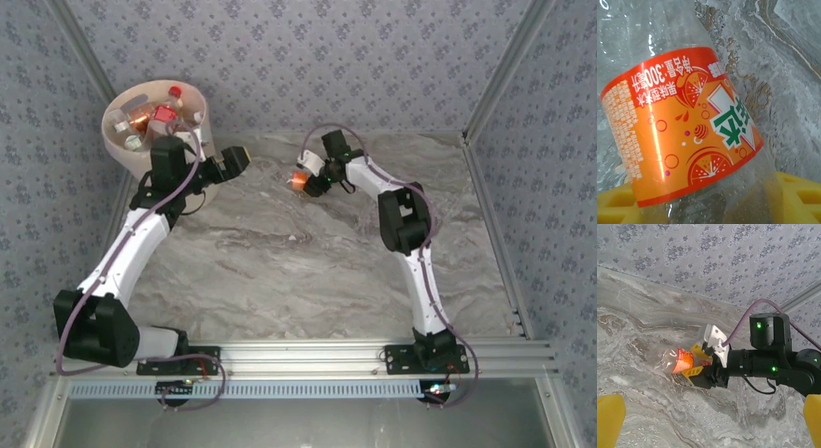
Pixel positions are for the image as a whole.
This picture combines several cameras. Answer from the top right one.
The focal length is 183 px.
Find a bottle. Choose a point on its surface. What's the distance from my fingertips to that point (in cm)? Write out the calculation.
Where the fingertips would meet: pixel (718, 181), depth ≈ 9.3 cm
Bottle: pixel (684, 131), depth ≈ 5.7 cm
Forward = object depth - fingertip depth = 5.7 - 9.3 = -3.6 cm
Right of the fingertips ≈ -1.1 cm
Down from the fingertips ≈ -2.9 cm
Straight-line distance = √(forward² + right² + down²) = √((-3.6)² + (-1.1)² + (-2.9)²) = 4.8 cm
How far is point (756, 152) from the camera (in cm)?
6.6
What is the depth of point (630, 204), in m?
0.069
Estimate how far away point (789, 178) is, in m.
0.080
